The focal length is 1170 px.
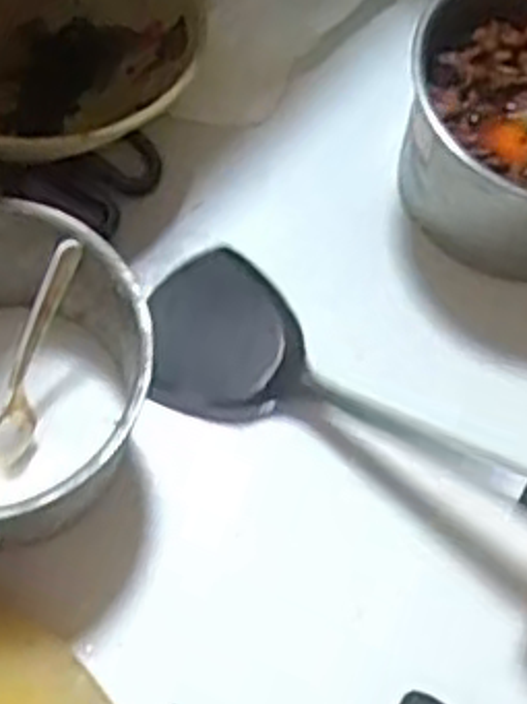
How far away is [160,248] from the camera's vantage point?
2.160 ft

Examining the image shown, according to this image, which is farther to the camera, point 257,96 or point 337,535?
point 257,96

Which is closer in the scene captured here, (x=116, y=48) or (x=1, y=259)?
(x=1, y=259)

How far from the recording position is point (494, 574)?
23.43 inches

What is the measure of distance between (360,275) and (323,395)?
8.5 cm

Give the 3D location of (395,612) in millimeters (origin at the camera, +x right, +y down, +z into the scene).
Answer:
(67, 134, 614)

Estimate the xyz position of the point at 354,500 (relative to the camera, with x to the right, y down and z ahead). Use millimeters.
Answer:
(46, 77, 617)

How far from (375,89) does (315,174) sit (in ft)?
0.213

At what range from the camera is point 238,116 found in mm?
689

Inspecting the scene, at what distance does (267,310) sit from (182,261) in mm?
55

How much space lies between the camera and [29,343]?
57.3 centimetres

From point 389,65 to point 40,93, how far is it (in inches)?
8.10

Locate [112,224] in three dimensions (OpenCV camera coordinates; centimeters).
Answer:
(-8.5, -7.2, 65.4)

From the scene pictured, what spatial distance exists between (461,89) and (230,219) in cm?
14.3

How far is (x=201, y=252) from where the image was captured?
0.648 meters

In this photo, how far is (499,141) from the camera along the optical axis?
25.20 inches

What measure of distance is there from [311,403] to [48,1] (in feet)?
0.940

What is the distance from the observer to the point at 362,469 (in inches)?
24.09

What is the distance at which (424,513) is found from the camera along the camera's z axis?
60.4 centimetres

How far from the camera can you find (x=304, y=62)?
2.263 ft

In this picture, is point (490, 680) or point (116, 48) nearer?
point (490, 680)
